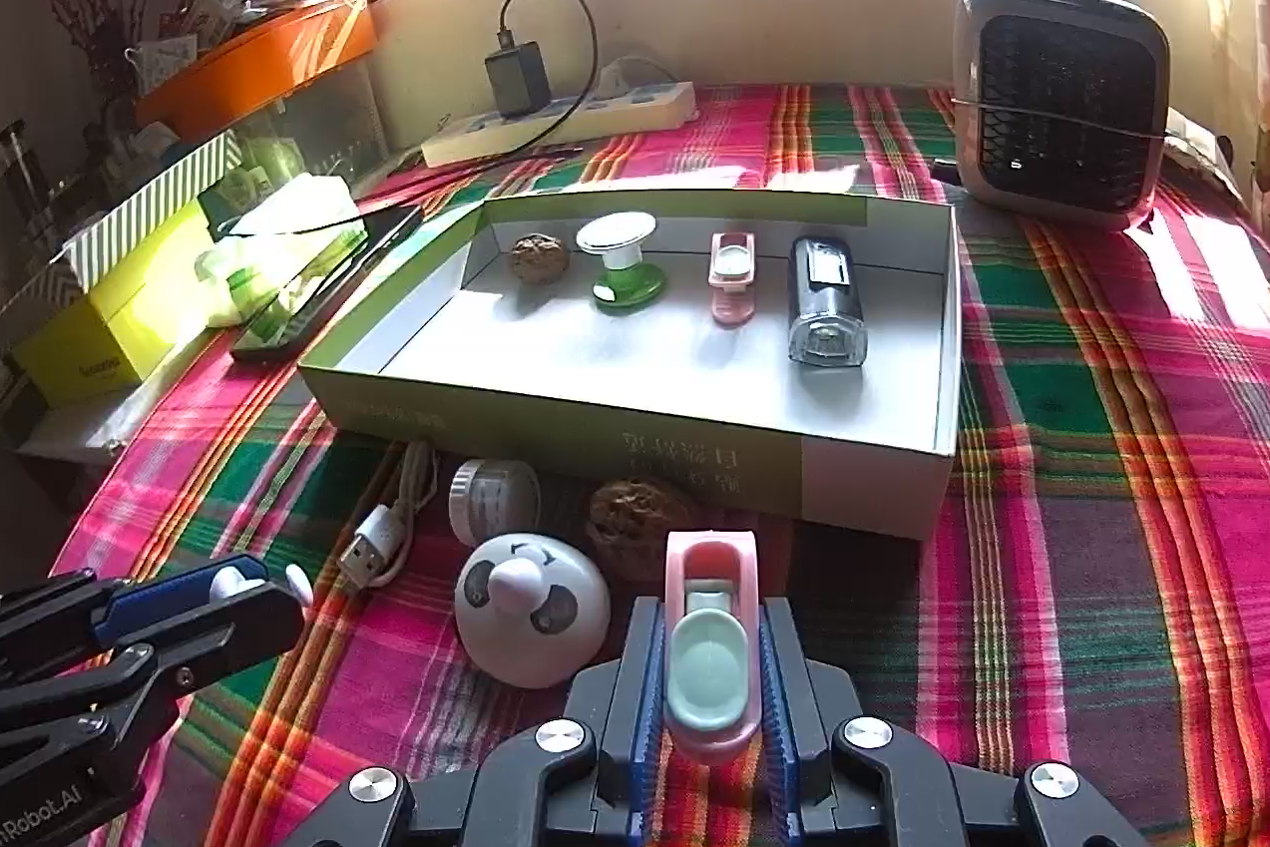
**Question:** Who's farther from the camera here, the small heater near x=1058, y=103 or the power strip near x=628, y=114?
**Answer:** Probably the power strip.

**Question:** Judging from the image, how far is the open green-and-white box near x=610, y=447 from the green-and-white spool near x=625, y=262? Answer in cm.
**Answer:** Somewhere around 11.0 centimetres.

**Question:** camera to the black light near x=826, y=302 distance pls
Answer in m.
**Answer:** About 0.208 metres.

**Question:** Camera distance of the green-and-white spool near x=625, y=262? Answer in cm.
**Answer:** Roughly 25.0 centimetres from the viewpoint.

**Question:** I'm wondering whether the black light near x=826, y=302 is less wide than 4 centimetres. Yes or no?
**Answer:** yes

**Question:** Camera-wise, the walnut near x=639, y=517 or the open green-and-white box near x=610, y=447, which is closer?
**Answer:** It's the walnut.

